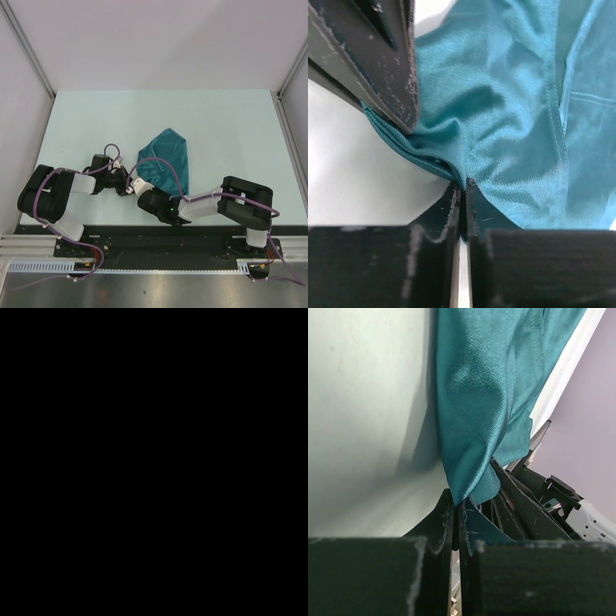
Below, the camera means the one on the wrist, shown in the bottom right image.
Prompt: I'd like the distance from the camera to the spot at [382, 323].
Response: 0.071m.

Prompt: What's the camera's distance to the spot at [436, 386]?
Response: 0.116m.

Prompt: Depth to the spot at [501, 379], please.
Response: 0.113m.

Prompt: Report the depth value at the cloth at [482, 391].
Response: 0.113m.

Prompt: Please estimate how far the cloth at [482, 391] lies from the spot at [501, 379].
Response: 0.010m.

Prompt: Depth estimate for the spot at [394, 450], please.
Response: 0.109m.

Prompt: what is distance of the spot at [432, 380] to the camera
Response: 0.111m.

Prompt: From the camera's point of view, which is nearer: the spot at [370, 496] or the spot at [408, 519]?
Response: The spot at [370, 496].

